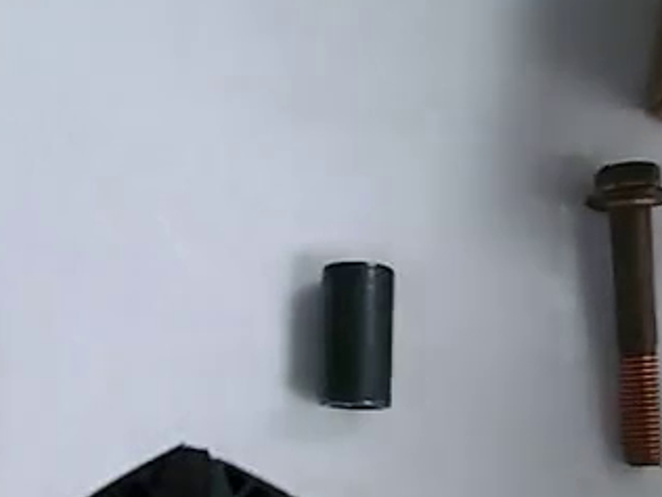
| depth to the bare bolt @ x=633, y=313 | 0.244 m |
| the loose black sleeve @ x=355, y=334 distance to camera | 0.229 m |
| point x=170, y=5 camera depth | 0.263 m |
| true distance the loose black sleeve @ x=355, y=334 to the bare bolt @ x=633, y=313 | 0.072 m |
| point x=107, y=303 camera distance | 0.238 m |
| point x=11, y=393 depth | 0.229 m |
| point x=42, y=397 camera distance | 0.229 m |
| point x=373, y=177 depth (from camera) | 0.256 m |
